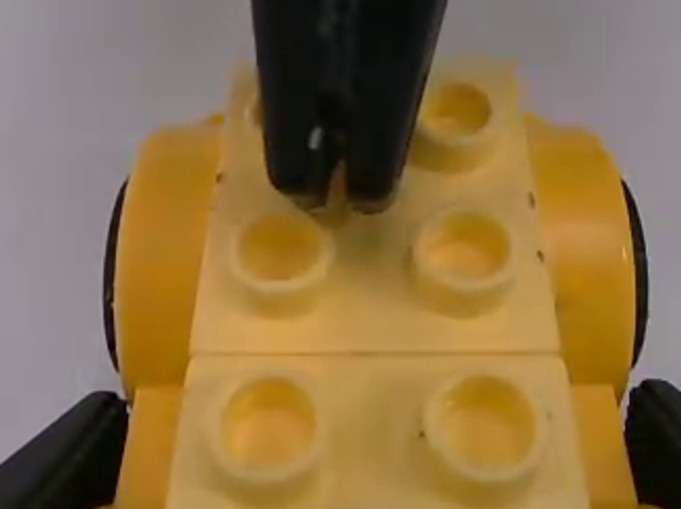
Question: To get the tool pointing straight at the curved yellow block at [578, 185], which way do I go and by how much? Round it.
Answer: Depth aside, aligning with the curved yellow block at [578, 185] needs a move of 0.02 metres to the right and 0.03 metres up.

